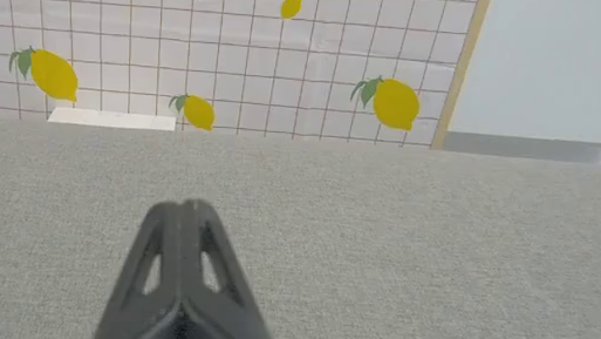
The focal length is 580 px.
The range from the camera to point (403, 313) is 32 cm.
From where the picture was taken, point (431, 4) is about 98 cm away.
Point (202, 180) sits 41 cm from the camera.
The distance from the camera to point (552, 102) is 133 cm.
